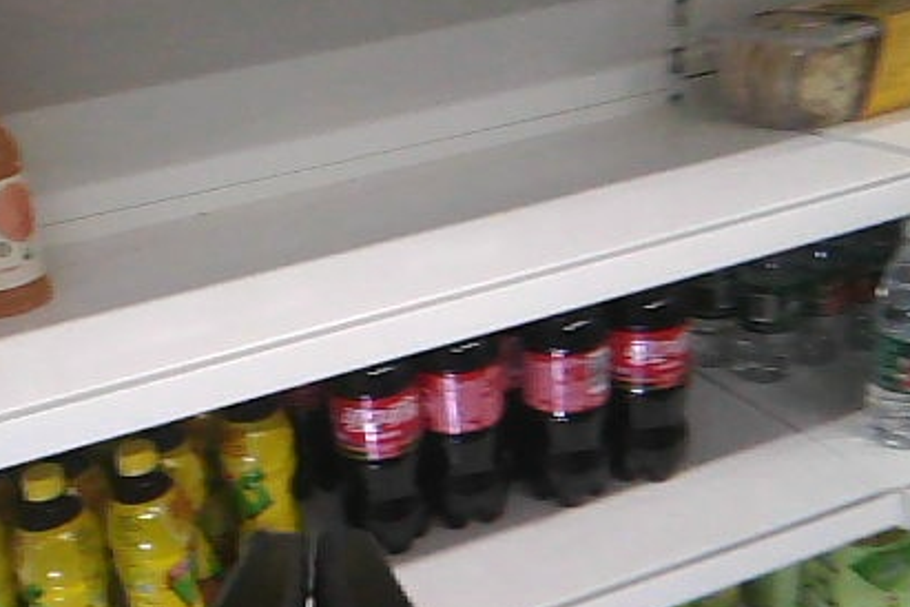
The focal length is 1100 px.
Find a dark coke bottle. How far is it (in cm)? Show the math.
Location: (373, 404)
Opposite edges: (344, 464), (416, 453)
Size in the image = √((416 - 344)² + (464 - 453)²) = 73 px
Physical size ≈ 6.4 cm
Distance from the camera = focal length × physical size / size in the image = 1100 × 6.4 / 73 = 96.4 cm
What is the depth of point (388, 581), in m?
0.102
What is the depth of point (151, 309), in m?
0.824
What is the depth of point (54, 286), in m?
0.893
